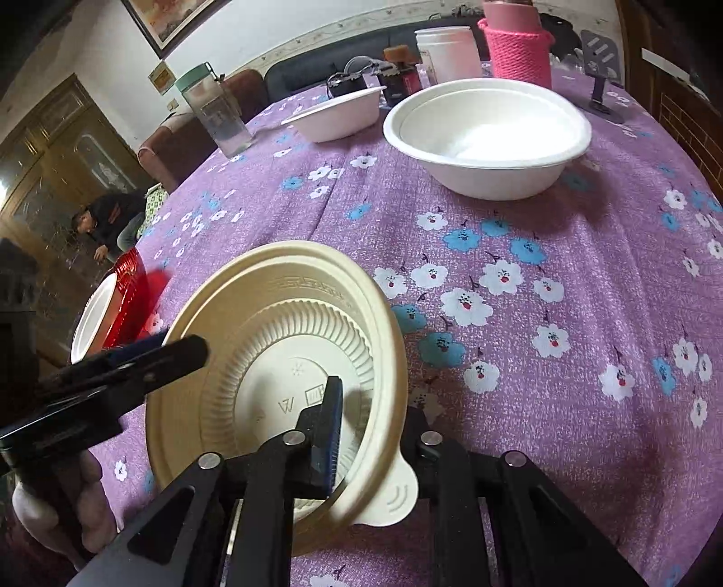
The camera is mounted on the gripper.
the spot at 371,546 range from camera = 0.092 metres
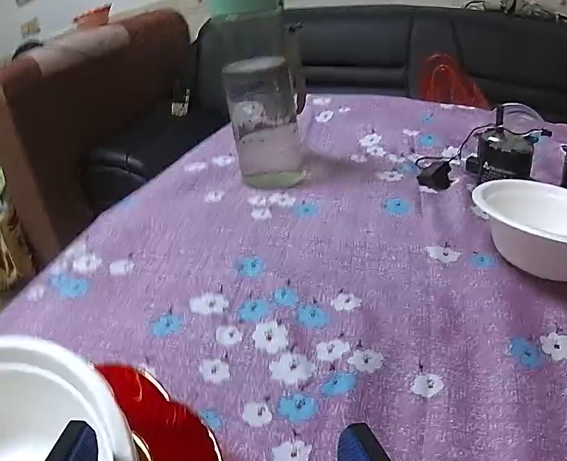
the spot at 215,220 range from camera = 0.385 metres
